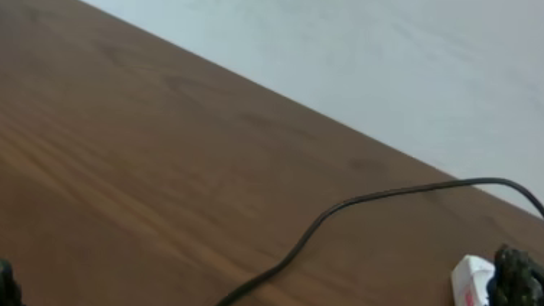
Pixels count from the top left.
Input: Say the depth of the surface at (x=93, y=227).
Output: 0.319m.
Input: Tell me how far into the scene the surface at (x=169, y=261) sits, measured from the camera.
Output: 0.318m.
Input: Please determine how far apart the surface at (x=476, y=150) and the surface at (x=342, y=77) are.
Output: 0.192m.
